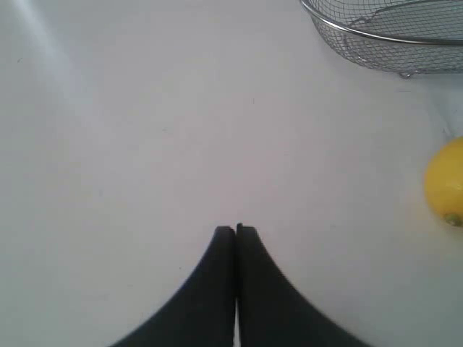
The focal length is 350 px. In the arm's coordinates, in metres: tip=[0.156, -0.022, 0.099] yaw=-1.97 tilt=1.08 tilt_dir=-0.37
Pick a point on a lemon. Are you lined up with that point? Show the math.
Lemon: at (444, 171)
Spot straight below the gripper: (244, 337)
Error right in the image ≈ 0.119 m
Error up in the image ≈ 0.076 m
Image right, in the arm's axes = (cos(yaw), sin(yaw)) = (cos(-1.97), sin(-1.97)) = (-0.389, -0.921)
Image up, in the arm's axes = (-sin(yaw), cos(yaw)) = (0.921, -0.389)
Move = error right × image right + error up × image up = 0.119 × (-0.389, -0.921) + 0.076 × (0.921, -0.389) = (0.024, -0.139) m
New position = tip + move = (0.156, -0.022) + (0.024, -0.139) = (0.180, -0.161) m
Length of the move = √(0.024² + (-0.139)²) = 0.141 m
Lined up (within 0.02 m)? 0.141 ≥ 0.02, so no
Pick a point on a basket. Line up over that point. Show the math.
Basket: at (375, 41)
Spot straight below the gripper: (244, 337)
Error right in the image ≈ 0.108 m
Error up in the image ≈ 0.194 m
Image right, in the arm's axes = (cos(yaw), sin(yaw)) = (cos(-1.97), sin(-1.97)) = (-0.389, -0.921)
Image up, in the arm's axes = (-sin(yaw), cos(yaw)) = (0.921, -0.389)
Move = error right × image right + error up × image up = 0.108 × (-0.389, -0.921) + 0.194 × (0.921, -0.389) = (0.137, -0.175) m
New position = tip + move = (0.156, -0.022) + (0.137, -0.175) = (0.293, -0.197) m
Length of the move = √(0.137² + (-0.175)²) = 0.222 m
Lined up before moving (within 0.02 m)? 0.222 ≥ 0.02, so no
